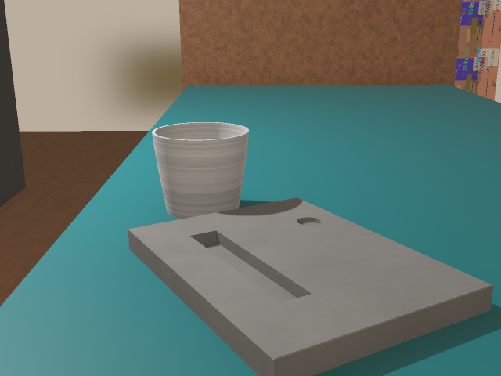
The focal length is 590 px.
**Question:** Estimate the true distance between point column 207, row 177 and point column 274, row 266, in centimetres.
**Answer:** 12

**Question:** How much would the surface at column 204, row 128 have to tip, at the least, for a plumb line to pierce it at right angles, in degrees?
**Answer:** 85

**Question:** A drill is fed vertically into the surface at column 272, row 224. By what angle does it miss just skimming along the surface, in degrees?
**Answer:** 90

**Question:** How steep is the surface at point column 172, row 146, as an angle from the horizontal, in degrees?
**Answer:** 85

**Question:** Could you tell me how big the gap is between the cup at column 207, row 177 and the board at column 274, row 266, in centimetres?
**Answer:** 2

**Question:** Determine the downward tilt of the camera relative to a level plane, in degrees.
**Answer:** 16

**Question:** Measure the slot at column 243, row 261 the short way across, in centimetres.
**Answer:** 2

